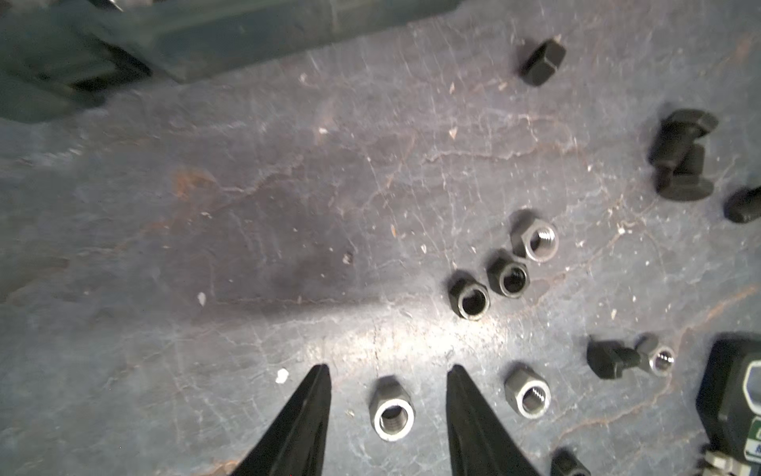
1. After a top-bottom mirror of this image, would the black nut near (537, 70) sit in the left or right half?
Right
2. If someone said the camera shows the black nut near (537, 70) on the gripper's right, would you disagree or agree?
Agree
